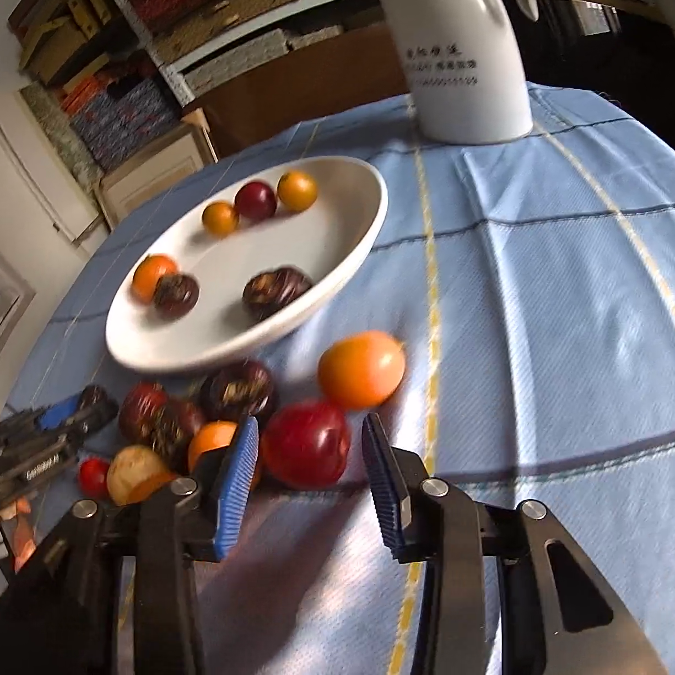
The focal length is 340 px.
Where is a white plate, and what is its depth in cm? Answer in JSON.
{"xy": [328, 239], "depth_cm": 25.1}
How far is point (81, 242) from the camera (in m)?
1.219
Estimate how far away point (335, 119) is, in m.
0.480
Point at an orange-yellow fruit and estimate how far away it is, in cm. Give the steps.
Pixel: (362, 368)
Endpoints: (319, 385), (405, 357)
Span in the image = √((405 − 319)² + (385 − 357)²) = 90 px
Actual span ≈ 4.0 cm
Depth = focal length × actual span / span in the image = 340 × 4.0 / 90 = 15.1 cm
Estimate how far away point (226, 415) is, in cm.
16.8
